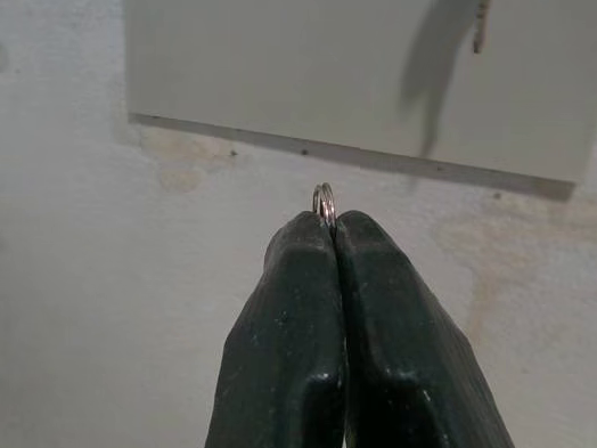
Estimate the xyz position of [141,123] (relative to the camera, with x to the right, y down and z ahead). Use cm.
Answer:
(-11.4, -7.3, 33.1)

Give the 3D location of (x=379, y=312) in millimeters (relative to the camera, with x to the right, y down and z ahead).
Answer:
(11, 12, 64)

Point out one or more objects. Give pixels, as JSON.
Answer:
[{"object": "small silver key ring", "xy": [324, 200]}]

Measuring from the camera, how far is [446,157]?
251 mm

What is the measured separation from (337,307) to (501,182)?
20.8 cm

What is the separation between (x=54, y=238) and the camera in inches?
16.29

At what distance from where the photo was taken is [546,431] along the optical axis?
0.935 feet

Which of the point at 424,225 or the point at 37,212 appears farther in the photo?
the point at 37,212

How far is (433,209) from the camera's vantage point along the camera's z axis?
264 millimetres

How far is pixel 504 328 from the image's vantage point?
0.896 feet

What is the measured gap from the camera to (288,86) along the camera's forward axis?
27.4 centimetres

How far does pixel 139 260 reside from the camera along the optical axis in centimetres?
37.8

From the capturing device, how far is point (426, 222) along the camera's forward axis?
269 millimetres

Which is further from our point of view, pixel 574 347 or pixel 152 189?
pixel 152 189

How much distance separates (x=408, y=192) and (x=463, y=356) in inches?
8.28

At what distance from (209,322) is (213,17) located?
224mm

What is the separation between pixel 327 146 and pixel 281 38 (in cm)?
6.9

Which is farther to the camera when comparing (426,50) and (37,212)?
(37,212)
